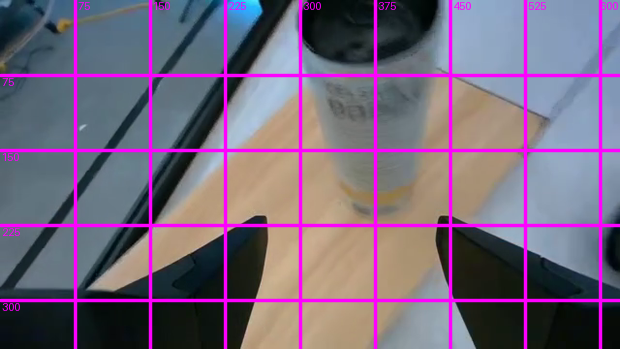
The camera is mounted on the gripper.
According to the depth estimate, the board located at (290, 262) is 0.240 m from the camera.
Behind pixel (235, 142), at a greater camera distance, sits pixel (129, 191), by 1.078 m.
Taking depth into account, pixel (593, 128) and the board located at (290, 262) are 0.305 m apart.
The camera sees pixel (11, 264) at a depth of 1.399 m.
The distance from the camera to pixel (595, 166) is 0.274 m.
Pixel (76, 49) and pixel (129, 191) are 1.289 m apart.
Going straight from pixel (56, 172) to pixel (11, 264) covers 0.461 m.
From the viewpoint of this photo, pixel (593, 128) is 0.290 m away.
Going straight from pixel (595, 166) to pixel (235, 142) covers 0.352 m.
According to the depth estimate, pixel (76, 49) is 2.035 m from the camera.
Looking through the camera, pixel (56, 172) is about 1.590 m away.
